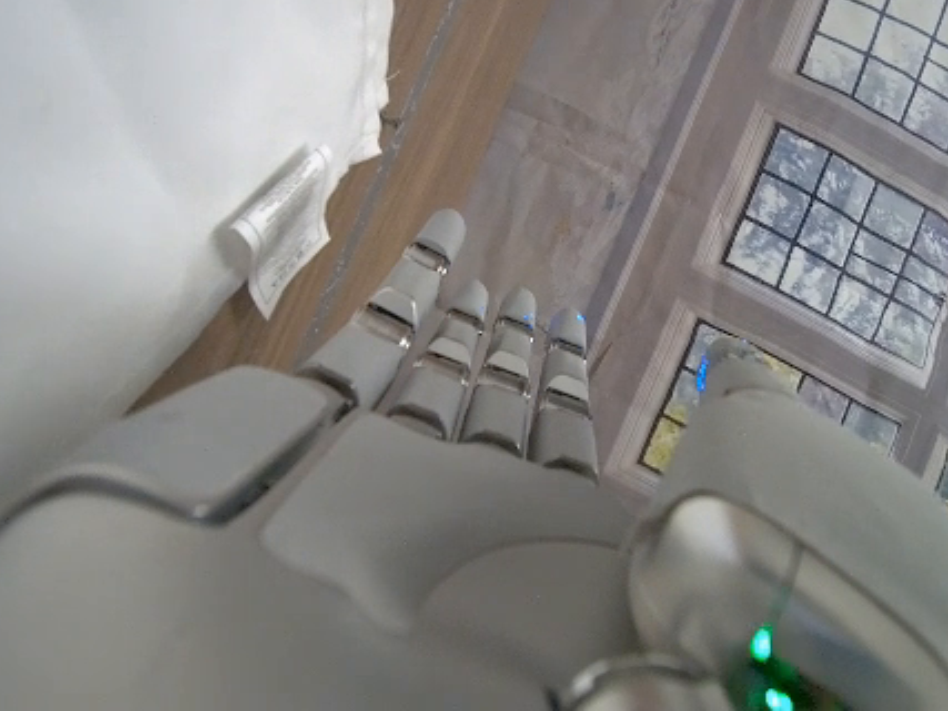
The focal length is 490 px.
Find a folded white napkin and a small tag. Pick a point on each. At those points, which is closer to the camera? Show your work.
Folded white napkin: pixel (29, 158), depth: about 10.5 cm
Small tag: pixel (283, 225), depth: about 19.0 cm
Compare the depths: 10.5 < 19.0
Closer: folded white napkin
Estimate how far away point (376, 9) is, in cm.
20.3
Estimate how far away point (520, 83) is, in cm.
56.9
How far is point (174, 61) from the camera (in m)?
0.13
